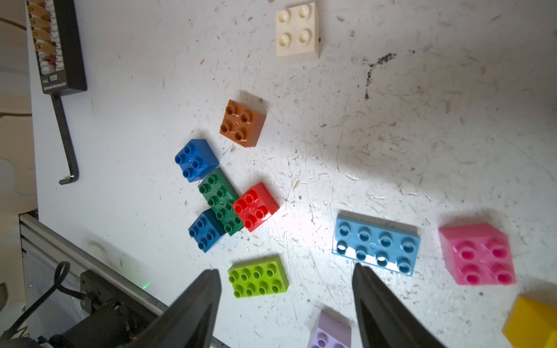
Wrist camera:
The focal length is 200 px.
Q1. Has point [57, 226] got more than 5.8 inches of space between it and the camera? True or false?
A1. true

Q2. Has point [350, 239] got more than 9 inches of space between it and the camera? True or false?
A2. false

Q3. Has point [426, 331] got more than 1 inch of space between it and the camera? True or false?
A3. true

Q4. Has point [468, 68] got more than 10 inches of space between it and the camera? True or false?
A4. false

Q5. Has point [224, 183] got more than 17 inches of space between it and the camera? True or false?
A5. false

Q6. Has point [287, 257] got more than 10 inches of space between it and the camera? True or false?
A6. false

